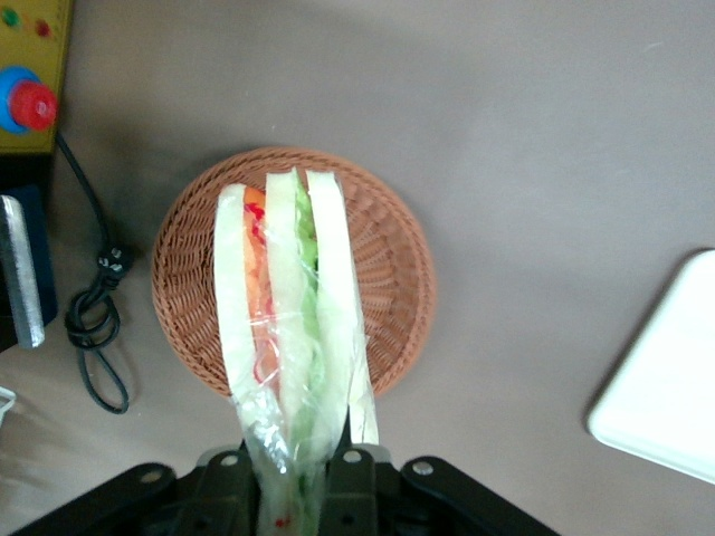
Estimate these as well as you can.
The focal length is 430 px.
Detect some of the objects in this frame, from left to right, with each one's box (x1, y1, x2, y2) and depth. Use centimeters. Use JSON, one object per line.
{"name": "black metal device", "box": [0, 154, 57, 352], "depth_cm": 40.6}
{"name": "black coiled cable", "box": [57, 133, 133, 414], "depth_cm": 46.8}
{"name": "brown wicker basket", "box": [153, 147, 436, 395], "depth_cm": 47.2}
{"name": "white plastic object", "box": [588, 250, 715, 484], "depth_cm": 52.3}

